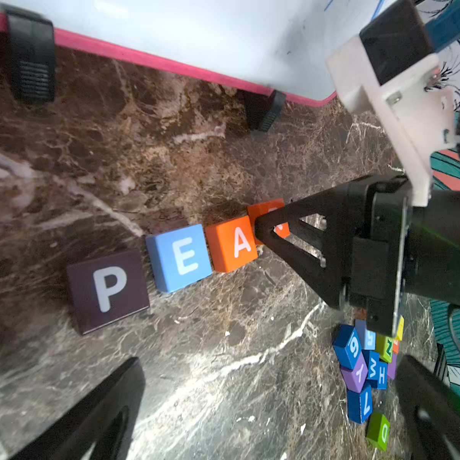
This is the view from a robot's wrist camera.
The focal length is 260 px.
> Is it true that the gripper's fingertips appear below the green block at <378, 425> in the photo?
No.
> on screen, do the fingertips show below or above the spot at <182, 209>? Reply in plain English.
In the shot, the fingertips are below the spot at <182, 209>.
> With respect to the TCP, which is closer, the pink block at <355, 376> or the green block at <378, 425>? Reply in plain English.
Should be the pink block.
